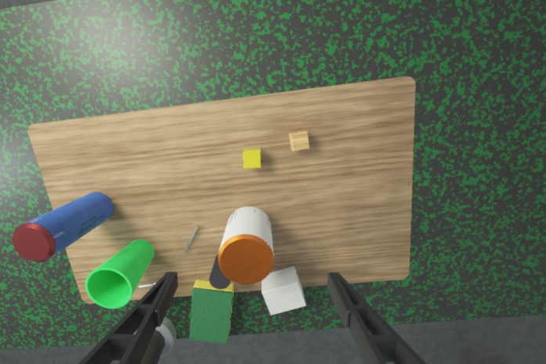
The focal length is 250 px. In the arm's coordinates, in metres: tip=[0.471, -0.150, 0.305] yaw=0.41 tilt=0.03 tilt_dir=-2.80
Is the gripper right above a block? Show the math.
Block: at (252, 159)
Spot straight below the gripper: (258, 168)
Error right in the image ≈ -0.008 m
Error up in the image ≈ 0.013 m
Image right, in the arm's axes = (cos(yaw), sin(yaw)) = (cos(0.41), sin(0.41)) = (0.917, 0.399)
Image up, in the arm's axes = (-sin(yaw), cos(yaw)) = (-0.399, 0.917)
Move = error right · image right + error up · image up = -0.008 · (0.917, 0.399) + 0.013 · (-0.399, 0.917) = (-0.013, 0.009) m
New position = tip + move = (0.471, -0.150) + (-0.013, 0.009) = (0.458, -0.141) m
Distance to move = √((-0.013)² + 0.009²) = 0.016 m
Lined up (within 0.02 m)? 0.016 < 0.02, so yes
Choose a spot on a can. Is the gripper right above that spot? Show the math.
Can: at (247, 247)
Spot straight below the gripper: (258, 168)
Error right in the image ≈ -0.012 m
Error up in the image ≈ -0.086 m
Image right, in the arm's axes = (cos(yaw), sin(yaw)) = (cos(0.41), sin(0.41)) = (0.917, 0.399)
Image up, in the arm's axes = (-sin(yaw), cos(yaw)) = (-0.399, 0.917)
Move = error right · image right + error up · image up = -0.012 · (0.917, 0.399) + (-0.086) · (-0.399, 0.917) = (0.023, -0.084) m
New position = tip + move = (0.471, -0.150) + (0.023, -0.084) = (0.494, -0.234) m
Distance to move = √(0.023² + (-0.084)²) = 0.087 m
Lined up (within 0.02 m)? 0.087 ≥ 0.02, so no
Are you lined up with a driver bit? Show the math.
Driver bit: at (191, 238)
Spot straight below the gripper: (258, 168)
Error right in the image ≈ -0.115 m
Error up in the image ≈ -0.131 m
Image right, in the arm's axes = (cos(yaw), sin(yaw)) = (cos(0.41), sin(0.41)) = (0.917, 0.399)
Image up, in the arm's axes = (-sin(yaw), cos(yaw)) = (-0.399, 0.917)
Move = error right · image right + error up · image up = -0.115 · (0.917, 0.399) + (-0.131) · (-0.399, 0.917) = (-0.053, -0.166) m
New position = tip + move = (0.471, -0.150) + (-0.053, -0.166) = (0.418, -0.316) m
Distance to move = √((-0.053)² + (-0.166)²) = 0.174 m
Lined up (within 0.02 m)? 0.174 ≥ 0.02, so no
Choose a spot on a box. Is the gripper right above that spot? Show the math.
Box: at (282, 290)
Spot straight below the gripper: (258, 168)
Error right in the image ≈ 0.043 m
Error up in the image ≈ -0.201 m
Image right, in the arm's axes = (cos(yaw), sin(yaw)) = (cos(0.41), sin(0.41)) = (0.917, 0.399)
Image up, in the arm's axes = (-sin(yaw), cos(yaw)) = (-0.399, 0.917)
Move = error right · image right + error up · image up = 0.043 · (0.917, 0.399) + (-0.201) · (-0.399, 0.917) = (0.120, -0.167) m
New position = tip + move = (0.471, -0.150) + (0.120, -0.167) = (0.591, -0.317) m
Distance to move = √(0.120² + (-0.167)²) = 0.206 m
Lined up (within 0.02 m)? 0.206 ≥ 0.02, so no
